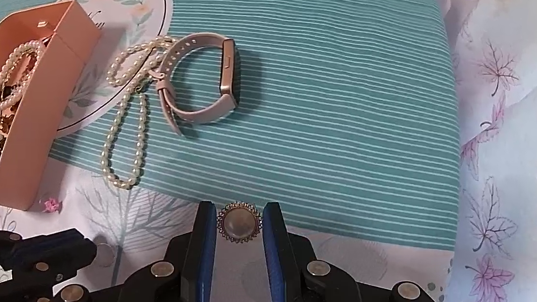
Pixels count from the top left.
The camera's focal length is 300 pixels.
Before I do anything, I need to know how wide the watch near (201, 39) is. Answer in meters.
Roughly 0.059 meters.

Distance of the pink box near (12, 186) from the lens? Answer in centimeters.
Roughly 18.1 centimeters.

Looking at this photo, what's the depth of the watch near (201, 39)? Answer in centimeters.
Roughly 21.9 centimeters.

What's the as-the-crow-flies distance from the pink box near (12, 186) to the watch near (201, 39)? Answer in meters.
Roughly 0.187 meters.

